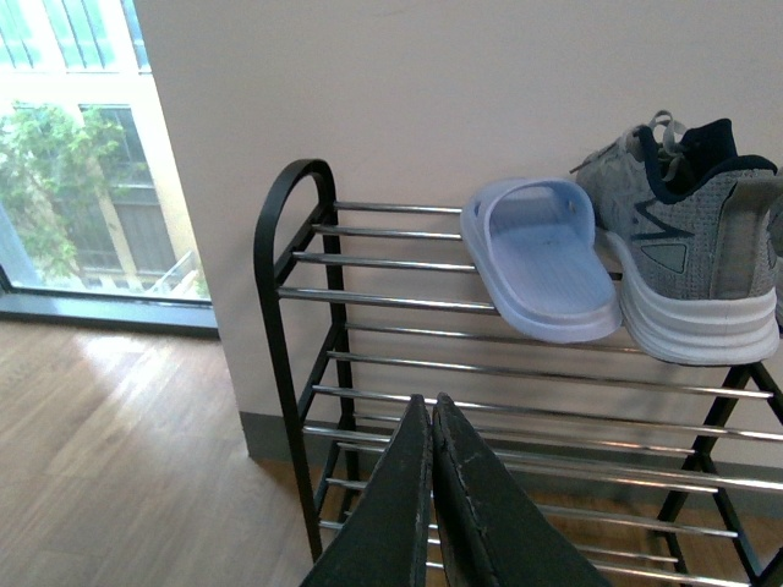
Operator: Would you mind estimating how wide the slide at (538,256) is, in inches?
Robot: The slide at (538,256): about 3.6 inches.
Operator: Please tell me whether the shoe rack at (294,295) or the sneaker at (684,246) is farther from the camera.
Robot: My answer is the shoe rack.
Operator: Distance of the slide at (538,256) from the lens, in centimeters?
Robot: It's roughly 38.4 centimeters from the lens.
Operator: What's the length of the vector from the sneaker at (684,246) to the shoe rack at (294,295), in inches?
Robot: That's roughly 10.4 inches.
